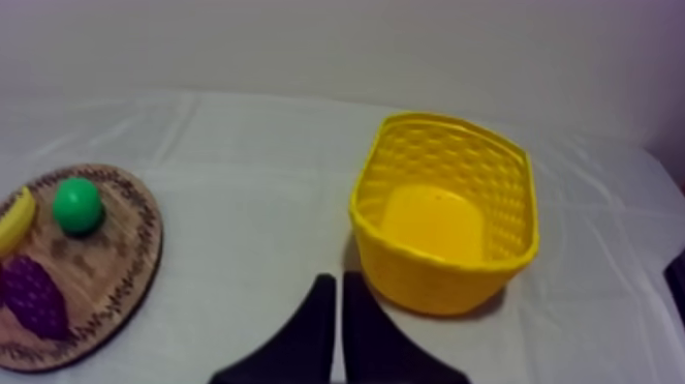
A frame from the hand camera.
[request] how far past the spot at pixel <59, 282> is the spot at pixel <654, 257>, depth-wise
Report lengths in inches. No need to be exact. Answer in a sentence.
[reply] The camera's distance to the spot at pixel <654, 257> is greater than its distance to the spot at pixel <59, 282> by 4 in.
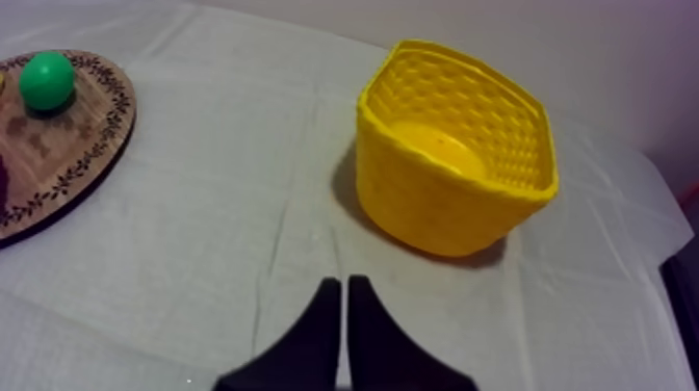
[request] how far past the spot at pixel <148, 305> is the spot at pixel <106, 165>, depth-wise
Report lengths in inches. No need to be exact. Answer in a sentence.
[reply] The camera's distance to the spot at pixel <106, 165> is greater than its distance to the spot at pixel <148, 305> by 2 in.
